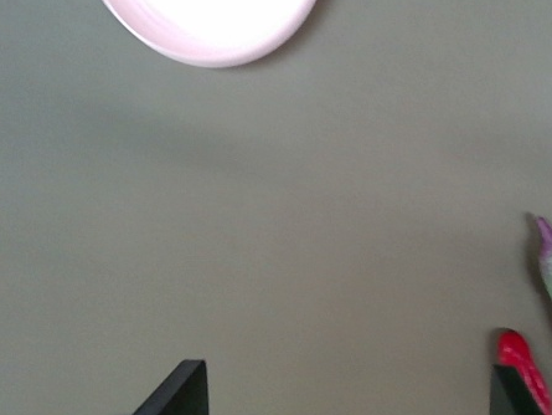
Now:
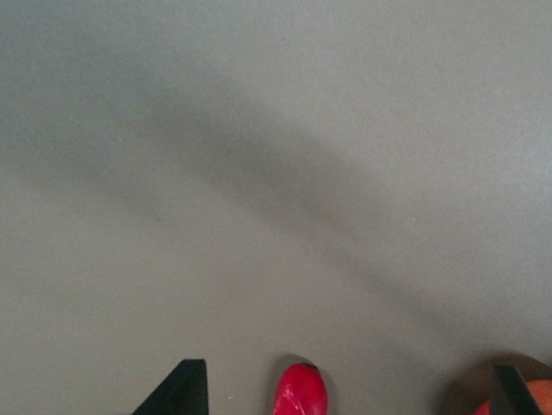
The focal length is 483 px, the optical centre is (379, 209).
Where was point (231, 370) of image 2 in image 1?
[465, 347]
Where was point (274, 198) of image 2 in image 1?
[463, 242]
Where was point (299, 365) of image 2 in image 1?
[506, 331]
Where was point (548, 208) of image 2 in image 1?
out of view
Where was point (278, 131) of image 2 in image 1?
[454, 205]
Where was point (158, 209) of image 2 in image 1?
[399, 270]
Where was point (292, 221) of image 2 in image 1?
[476, 252]
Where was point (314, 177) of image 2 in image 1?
[482, 223]
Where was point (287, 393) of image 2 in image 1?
[506, 348]
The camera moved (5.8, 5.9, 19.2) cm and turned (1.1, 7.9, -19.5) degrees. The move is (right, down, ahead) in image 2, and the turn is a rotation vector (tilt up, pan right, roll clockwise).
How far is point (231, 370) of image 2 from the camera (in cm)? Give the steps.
Same point in image 1: (465, 347)
Lens distortion: small
Corrected for the turn = (465, 347) rotated by (-1.1, -7.9, 19.5) degrees = (347, 365)
Disparity in x = 347 − 231 = 116 px
Pixels from centre = 347 − 379 = -32 px
Depth = (focal length × move right − pixels from centre × move ahead) / disparity = (483 × 5.8 − (-32) × 19.2) / 116 = (2801.4 − (-614.4)) / 116 = 3415.8 / 116 = 29.4 cm
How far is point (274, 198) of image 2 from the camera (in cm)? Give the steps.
Same point in image 1: (463, 242)
Lens distortion: small
Corrected for the turn = (463, 242) rotated by (-1.1, -7.9, 19.5) degrees = (380, 265)
Disparity in x = 380 − 274 = 106 px
Pixels from centre = 380 − 379 = 1 px
Depth = (focal length × move right − pixels from centre × move ahead) / disparity = (483 × 5.8 − 1 × 19.2) / 106 = (2801.4 − 19.2) / 106 = 2782.2 / 106 = 26.2 cm
